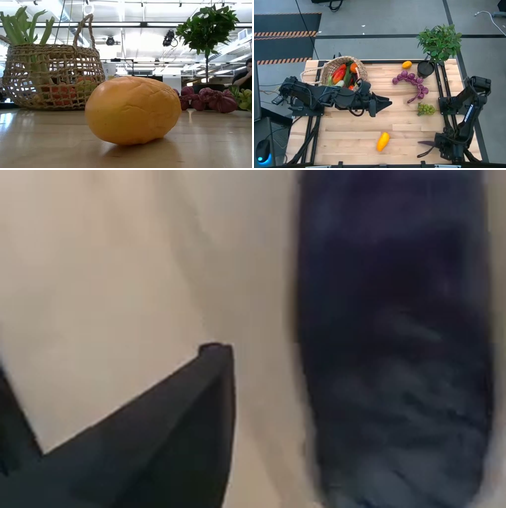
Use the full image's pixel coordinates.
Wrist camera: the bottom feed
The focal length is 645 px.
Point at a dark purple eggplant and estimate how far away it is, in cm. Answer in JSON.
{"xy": [385, 236], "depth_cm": 11.4}
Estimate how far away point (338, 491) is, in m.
0.13
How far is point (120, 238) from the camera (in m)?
0.14
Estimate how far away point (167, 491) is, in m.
0.07
